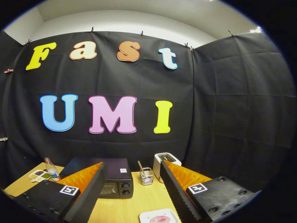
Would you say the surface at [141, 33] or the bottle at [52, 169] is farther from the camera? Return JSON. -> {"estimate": "surface at [141, 33]"}
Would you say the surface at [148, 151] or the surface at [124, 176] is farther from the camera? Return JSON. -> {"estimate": "surface at [148, 151]"}
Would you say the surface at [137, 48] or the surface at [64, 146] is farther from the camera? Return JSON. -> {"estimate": "surface at [137, 48]"}
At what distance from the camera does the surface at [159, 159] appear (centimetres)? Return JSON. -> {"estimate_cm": 63.4}
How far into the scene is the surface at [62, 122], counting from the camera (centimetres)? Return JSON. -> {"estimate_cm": 62.7}
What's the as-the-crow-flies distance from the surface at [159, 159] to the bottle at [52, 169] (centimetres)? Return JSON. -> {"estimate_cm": 62.7}
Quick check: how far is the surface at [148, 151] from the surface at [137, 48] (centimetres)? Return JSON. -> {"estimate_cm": 97.3}
